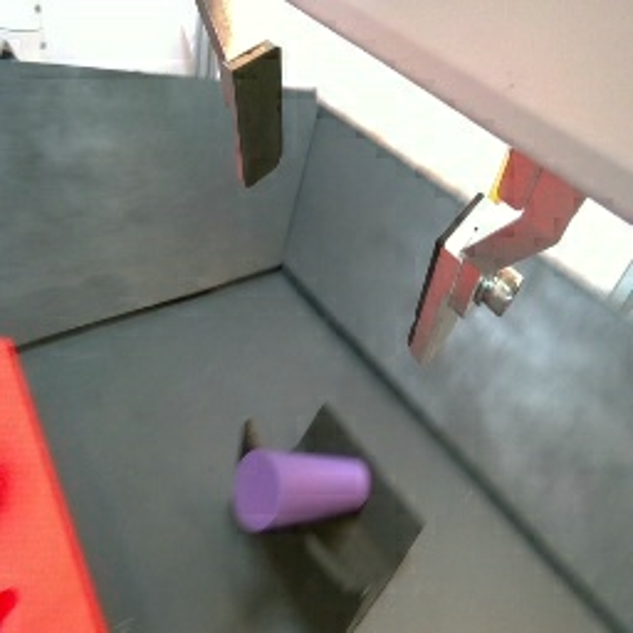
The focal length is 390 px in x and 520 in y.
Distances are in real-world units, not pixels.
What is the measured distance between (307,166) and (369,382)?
28.4 centimetres

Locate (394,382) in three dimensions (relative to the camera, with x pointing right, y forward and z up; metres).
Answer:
(0.103, 0.467, -0.057)

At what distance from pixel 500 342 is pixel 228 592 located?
344mm

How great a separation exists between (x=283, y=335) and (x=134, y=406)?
186 millimetres

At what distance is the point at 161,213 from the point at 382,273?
281 millimetres

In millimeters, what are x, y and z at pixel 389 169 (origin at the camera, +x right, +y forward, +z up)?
(116, 555, 162)

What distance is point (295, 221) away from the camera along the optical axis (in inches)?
23.06

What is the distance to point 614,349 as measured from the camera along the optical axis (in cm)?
40.0

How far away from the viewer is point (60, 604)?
0.208 m

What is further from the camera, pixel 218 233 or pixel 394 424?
pixel 218 233

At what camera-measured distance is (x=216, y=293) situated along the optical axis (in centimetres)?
50.2

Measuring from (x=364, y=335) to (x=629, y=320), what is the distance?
0.282 meters

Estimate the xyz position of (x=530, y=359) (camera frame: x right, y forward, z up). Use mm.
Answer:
(244, 423, -33)

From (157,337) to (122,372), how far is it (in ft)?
0.173

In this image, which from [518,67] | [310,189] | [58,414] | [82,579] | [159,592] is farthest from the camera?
[310,189]

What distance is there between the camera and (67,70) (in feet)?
1.327

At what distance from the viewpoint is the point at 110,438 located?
0.334m

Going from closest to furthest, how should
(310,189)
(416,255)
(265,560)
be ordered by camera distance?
(265,560) < (416,255) < (310,189)

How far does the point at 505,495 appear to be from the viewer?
1.300 ft

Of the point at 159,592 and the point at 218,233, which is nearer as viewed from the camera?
the point at 159,592

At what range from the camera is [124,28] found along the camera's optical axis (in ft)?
2.833

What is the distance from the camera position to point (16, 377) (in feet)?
0.950

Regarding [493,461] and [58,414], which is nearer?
[58,414]
